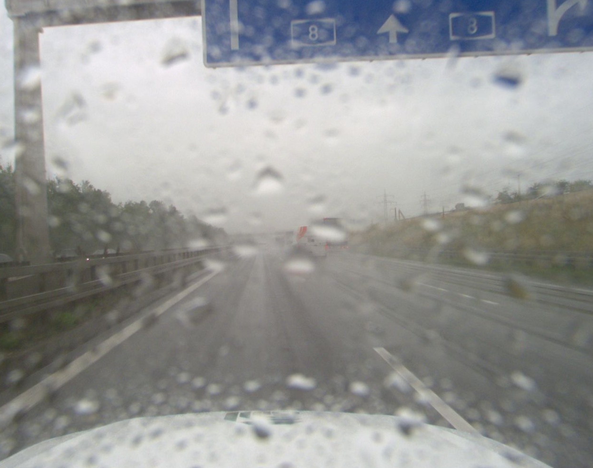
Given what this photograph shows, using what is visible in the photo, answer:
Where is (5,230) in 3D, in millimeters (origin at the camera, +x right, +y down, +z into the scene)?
(-33277, -335, 49238)

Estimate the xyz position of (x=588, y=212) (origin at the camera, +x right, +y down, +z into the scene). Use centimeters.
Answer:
(1687, -121, 2875)

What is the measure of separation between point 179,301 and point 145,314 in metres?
2.28

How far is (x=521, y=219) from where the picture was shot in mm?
35650

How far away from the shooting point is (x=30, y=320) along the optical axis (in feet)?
28.6

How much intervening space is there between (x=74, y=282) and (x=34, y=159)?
11.8 ft

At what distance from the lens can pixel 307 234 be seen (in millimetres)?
29411

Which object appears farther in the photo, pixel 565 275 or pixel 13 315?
pixel 565 275

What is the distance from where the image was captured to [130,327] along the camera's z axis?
26.2 feet

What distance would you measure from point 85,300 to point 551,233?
26589mm

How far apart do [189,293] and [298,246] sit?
16155mm

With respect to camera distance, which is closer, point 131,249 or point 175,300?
point 175,300

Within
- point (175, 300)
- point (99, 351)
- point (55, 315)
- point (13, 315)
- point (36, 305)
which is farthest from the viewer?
point (175, 300)

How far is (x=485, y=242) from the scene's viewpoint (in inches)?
1372

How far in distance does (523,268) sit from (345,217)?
2900 centimetres

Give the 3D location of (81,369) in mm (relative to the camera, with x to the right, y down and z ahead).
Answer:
(-2596, 1602, 5259)

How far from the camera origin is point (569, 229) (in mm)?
27121

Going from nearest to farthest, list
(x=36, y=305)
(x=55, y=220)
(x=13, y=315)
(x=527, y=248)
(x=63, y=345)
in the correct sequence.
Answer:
(x=13, y=315), (x=36, y=305), (x=63, y=345), (x=527, y=248), (x=55, y=220)

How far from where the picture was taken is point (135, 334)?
7258mm

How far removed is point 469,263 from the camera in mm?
27878

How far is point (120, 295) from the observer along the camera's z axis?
38.8 feet

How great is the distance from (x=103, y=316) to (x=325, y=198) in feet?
139

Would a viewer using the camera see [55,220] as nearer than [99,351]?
No
